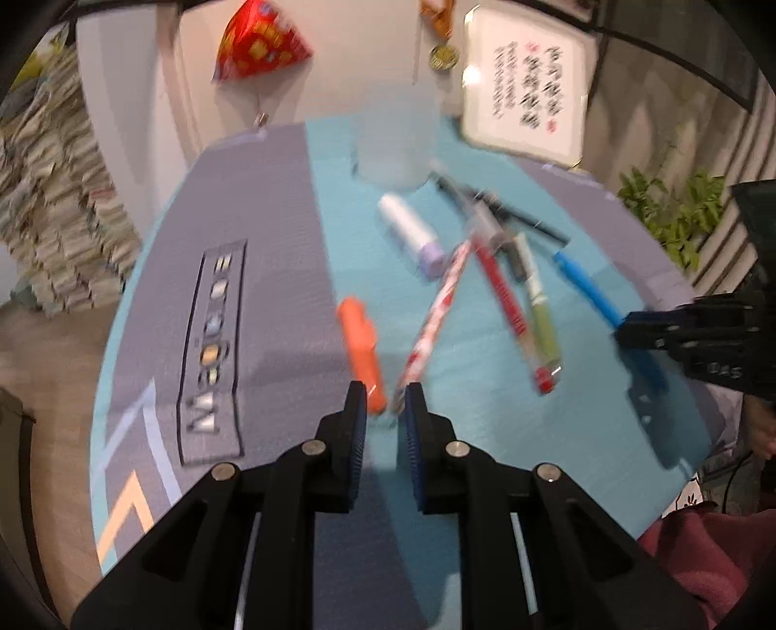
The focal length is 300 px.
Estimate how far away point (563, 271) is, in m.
0.204
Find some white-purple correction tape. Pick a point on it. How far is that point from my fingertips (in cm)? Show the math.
Where the fingertips would meet: at (389, 393), depth ~ 13.1 cm
White-purple correction tape: at (408, 226), depth ~ 19.3 cm
Ahead = object depth - fingertip depth = 19.3 - 13.1 = 6.2 cm
Right of the fingertips ~ 1.2 cm
Down from the fingertips ~ -9.5 cm
Straight-line distance = sqrt(ahead**2 + right**2 + down**2) = sqrt(6.2**2 + 1.2**2 + (-9.5)**2) = 11.4 cm
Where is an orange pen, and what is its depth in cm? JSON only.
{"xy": [357, 326], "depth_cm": 15.4}
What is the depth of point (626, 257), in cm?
23.2
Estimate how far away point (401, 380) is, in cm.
14.7
